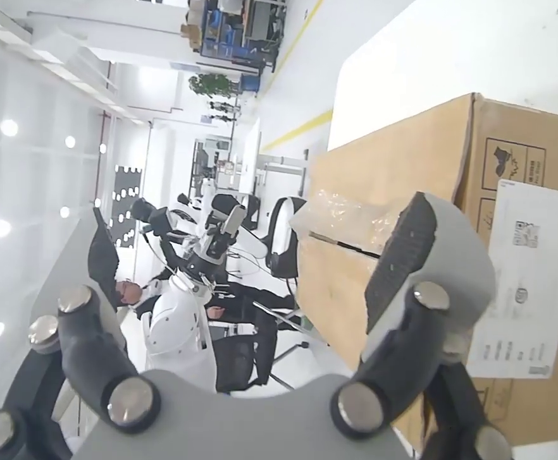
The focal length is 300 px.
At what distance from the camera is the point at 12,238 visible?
428.4 centimetres

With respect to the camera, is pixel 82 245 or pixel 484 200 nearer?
pixel 82 245

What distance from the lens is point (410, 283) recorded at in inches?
3.35

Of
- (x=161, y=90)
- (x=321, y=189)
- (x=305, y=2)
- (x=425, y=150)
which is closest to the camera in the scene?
(x=425, y=150)

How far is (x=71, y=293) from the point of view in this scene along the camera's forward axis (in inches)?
3.00

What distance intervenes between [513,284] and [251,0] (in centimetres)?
548.0

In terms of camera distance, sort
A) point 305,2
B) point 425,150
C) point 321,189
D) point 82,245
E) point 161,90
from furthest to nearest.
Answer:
point 161,90, point 305,2, point 321,189, point 425,150, point 82,245

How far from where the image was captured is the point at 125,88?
248.71 inches

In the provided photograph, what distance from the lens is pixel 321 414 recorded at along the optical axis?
2.39 inches

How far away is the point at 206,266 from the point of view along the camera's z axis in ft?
1.67

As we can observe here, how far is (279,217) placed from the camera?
2.48 m

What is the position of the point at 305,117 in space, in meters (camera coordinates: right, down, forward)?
(0.263, -1.172, 3.125)

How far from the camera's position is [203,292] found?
0.51 meters

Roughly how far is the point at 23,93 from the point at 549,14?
5964mm

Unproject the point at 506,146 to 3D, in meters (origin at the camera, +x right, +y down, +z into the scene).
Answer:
(0.134, -0.048, 0.180)

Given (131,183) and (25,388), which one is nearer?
(25,388)

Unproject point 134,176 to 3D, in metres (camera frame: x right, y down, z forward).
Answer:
(-3.390, -1.211, 6.702)

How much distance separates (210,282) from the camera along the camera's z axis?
0.51m

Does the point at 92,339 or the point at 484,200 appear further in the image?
the point at 484,200

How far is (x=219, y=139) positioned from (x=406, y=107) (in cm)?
647.1

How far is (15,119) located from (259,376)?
501.8 centimetres

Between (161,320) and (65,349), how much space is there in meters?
0.46

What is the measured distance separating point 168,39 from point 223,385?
579.2 centimetres
